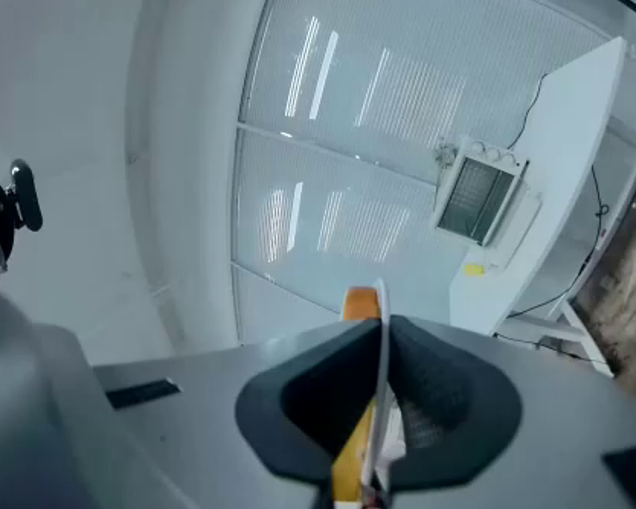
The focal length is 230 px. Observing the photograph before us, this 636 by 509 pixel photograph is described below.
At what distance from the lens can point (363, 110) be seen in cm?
99.2

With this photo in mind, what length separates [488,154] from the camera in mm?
596

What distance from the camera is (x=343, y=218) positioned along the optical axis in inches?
52.42

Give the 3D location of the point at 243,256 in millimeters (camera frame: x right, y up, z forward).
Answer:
(-603, -28, 1917)

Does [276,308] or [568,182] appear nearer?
[568,182]

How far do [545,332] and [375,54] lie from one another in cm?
159.5

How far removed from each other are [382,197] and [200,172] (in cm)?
140.8

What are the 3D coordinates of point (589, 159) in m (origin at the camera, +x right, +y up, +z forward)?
(0.597, 0.186, 0.251)

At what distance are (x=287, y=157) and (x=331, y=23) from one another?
80.3cm

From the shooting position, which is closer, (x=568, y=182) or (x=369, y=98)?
(x=568, y=182)

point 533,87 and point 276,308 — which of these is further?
point 276,308

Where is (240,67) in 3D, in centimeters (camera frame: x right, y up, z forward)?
(-56.2, 111.1, 116.4)

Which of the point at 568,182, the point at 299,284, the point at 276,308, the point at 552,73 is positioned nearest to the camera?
the point at 568,182

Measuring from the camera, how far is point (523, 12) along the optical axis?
1.245ft

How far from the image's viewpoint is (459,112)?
2.550 ft

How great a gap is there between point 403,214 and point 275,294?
1.242 meters

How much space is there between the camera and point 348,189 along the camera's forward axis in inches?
48.57

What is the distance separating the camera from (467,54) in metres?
0.626

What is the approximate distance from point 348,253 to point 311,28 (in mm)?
1342

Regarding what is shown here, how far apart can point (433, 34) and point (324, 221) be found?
46.83 inches

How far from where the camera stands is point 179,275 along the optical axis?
258.8 centimetres

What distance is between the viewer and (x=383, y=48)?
793 mm

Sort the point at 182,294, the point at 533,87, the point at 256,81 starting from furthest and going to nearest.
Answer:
the point at 182,294, the point at 256,81, the point at 533,87
